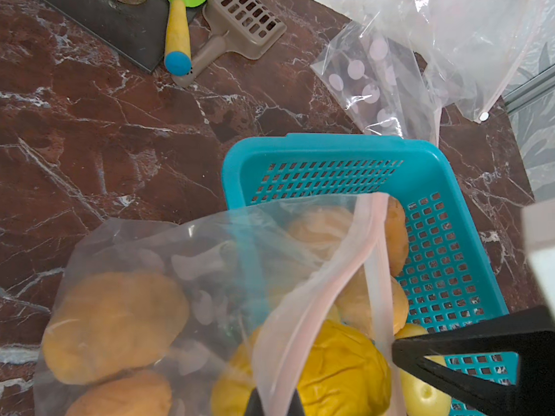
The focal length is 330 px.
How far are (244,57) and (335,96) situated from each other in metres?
0.13

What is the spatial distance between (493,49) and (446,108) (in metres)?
0.11

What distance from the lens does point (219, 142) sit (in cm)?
36.2

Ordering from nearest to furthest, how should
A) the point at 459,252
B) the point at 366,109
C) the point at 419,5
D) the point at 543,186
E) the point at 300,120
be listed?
the point at 459,252, the point at 300,120, the point at 366,109, the point at 419,5, the point at 543,186

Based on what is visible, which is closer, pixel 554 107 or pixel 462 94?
pixel 462 94

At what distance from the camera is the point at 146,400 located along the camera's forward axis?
19.8 cm

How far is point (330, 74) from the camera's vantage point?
46.3 centimetres

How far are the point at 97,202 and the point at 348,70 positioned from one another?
0.35 metres

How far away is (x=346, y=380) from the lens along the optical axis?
14.9 centimetres

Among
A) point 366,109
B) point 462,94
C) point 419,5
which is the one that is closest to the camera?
point 366,109

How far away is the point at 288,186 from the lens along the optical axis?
0.31m

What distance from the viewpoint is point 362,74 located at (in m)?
0.47

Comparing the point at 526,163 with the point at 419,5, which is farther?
the point at 526,163

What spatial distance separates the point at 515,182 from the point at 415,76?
0.33 meters

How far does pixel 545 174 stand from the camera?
2.364 ft

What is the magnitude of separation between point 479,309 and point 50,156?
42.0 cm

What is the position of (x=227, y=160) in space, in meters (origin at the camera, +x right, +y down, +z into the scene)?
(-0.035, -0.031, 0.234)

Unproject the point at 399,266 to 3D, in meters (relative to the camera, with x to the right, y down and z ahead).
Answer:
(0.128, 0.058, 0.353)

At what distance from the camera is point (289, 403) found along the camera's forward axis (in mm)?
80

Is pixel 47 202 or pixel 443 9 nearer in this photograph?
pixel 47 202

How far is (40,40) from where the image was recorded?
30.8 cm

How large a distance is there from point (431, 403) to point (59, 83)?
1.439 ft

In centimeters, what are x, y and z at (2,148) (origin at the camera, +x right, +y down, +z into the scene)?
(-21.9, -4.4, 26.4)
